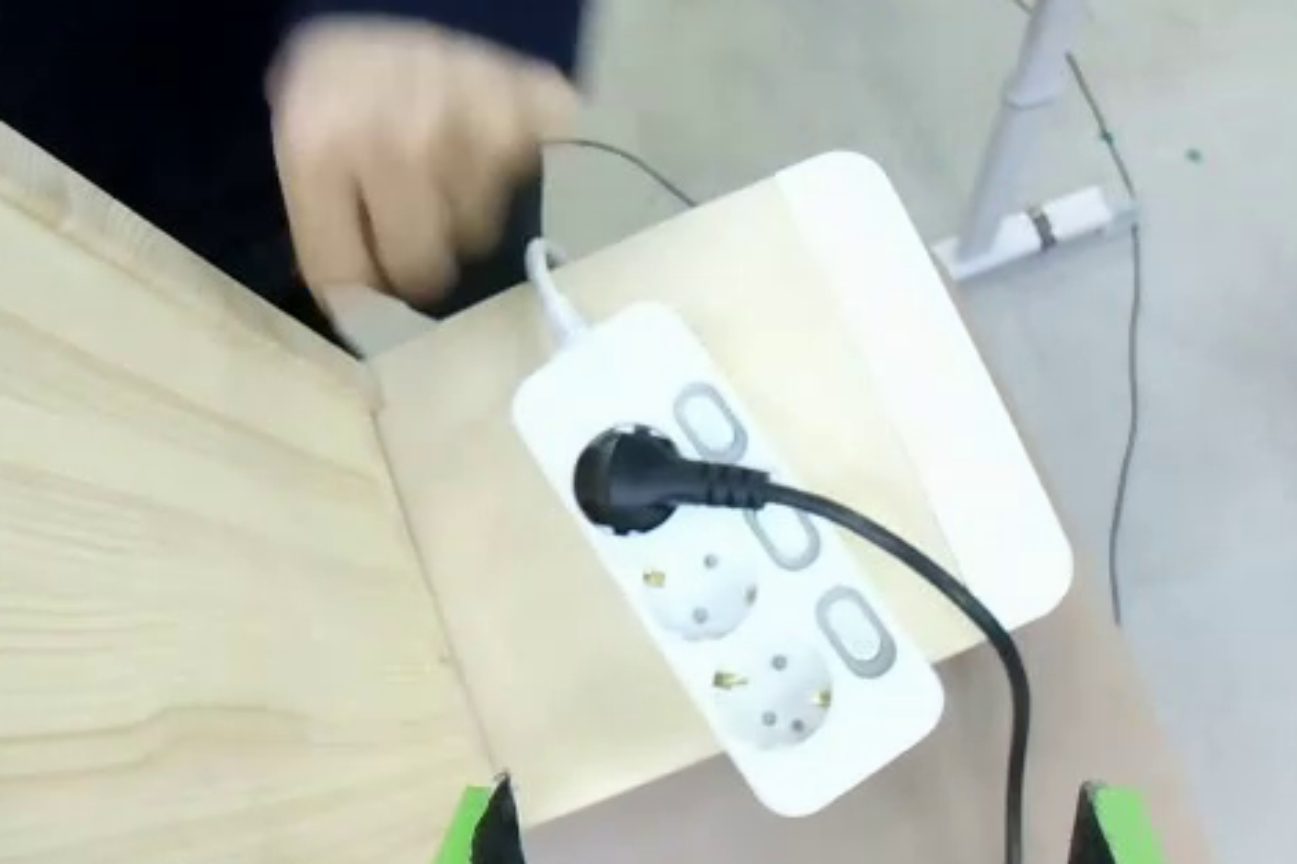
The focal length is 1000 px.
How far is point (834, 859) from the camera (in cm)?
39.9
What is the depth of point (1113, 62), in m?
1.431
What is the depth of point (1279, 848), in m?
1.239
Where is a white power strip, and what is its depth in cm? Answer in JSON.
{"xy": [763, 611], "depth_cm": 31.9}
